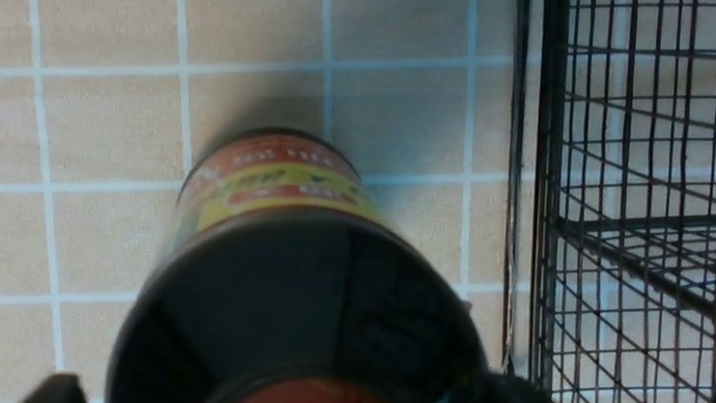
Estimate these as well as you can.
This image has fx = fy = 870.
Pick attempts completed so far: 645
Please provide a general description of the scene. A cylindrical container with a dark end and a colourful printed label is seen close up against a beige surface marked with a grid of pale lines. A black wire mesh structure occupies the right side of the view. Dark, blurred shapes are visible along the bottom edge.
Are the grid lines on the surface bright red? No, the grid lines on the surface are pale, appearing white to light blue.
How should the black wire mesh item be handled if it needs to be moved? It should be held by its thicker frame rather than by the thin mesh wires, so that the wires are not bent.
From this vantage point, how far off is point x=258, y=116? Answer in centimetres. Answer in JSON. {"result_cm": 29.5}
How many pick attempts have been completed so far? A total of 645 pick attempts have been completed so far.
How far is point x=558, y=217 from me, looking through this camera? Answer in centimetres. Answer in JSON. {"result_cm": 28.1}
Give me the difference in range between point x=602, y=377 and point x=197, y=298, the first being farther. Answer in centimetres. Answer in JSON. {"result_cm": 19.2}
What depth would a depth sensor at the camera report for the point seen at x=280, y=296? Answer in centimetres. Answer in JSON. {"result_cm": 13.0}
